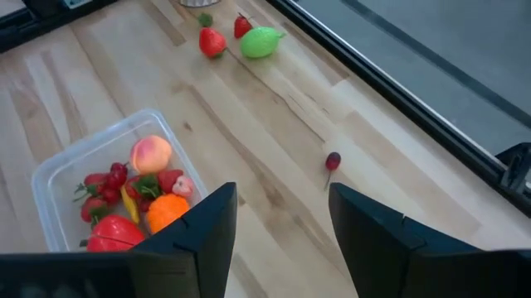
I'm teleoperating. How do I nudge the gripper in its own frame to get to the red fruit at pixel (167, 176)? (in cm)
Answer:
left: 13.7 / down: 10.1 / forward: 21.8
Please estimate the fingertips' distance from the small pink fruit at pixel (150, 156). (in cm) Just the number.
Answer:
28.8
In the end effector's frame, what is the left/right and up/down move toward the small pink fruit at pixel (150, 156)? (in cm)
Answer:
left: 15.9 / down: 7.8
